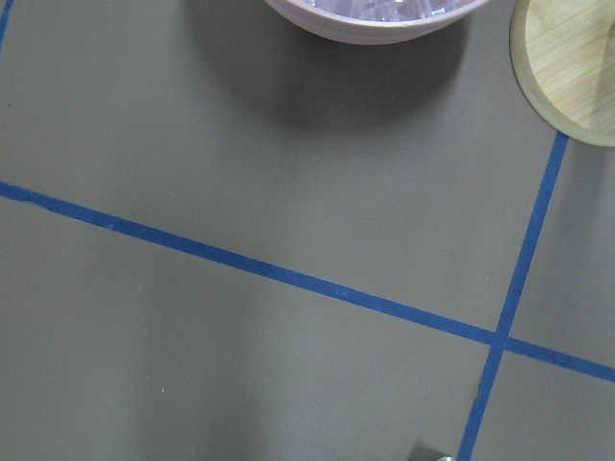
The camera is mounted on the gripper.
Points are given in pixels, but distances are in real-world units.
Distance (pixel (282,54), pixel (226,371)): 22.7 cm
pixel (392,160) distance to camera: 31.8 cm
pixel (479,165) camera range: 32.2 cm
